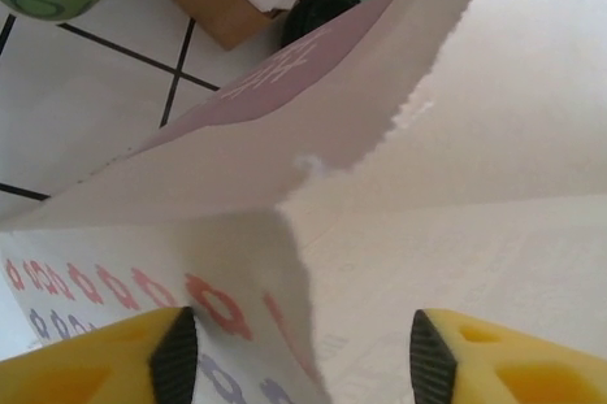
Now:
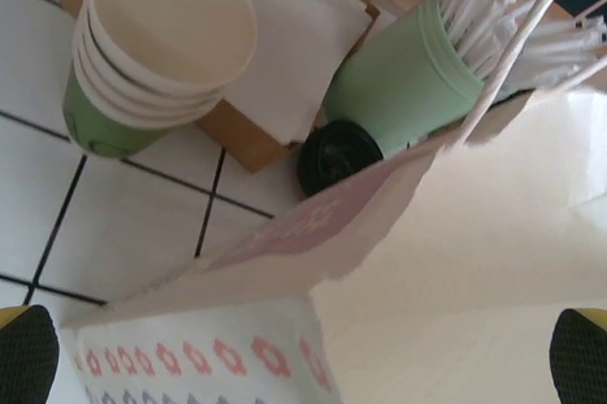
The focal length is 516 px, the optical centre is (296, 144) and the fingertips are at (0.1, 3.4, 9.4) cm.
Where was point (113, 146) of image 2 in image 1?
out of view
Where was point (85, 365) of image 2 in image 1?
[6, 276]
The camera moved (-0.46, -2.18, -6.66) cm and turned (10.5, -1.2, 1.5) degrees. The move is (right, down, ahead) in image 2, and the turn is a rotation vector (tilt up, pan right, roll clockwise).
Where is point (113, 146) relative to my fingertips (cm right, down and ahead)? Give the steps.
In image 1: out of view, so can't triangulate
Depth ≈ 33.3 cm
Right of the camera = (x − centre x) × depth / focal length = (113 − 296) × 33.3 / 516 = -11.8 cm
Down from the camera = (y − centre y) × depth / focal length = (146 − 144) × 33.3 / 516 = 0.1 cm
Offset = (right, down, depth) − fingertips = (-11.8, 0.1, 33.3) − (0.1, 3.4, 9.4) = (-11.9, -3.3, 23.9) cm
Between the fingers? no
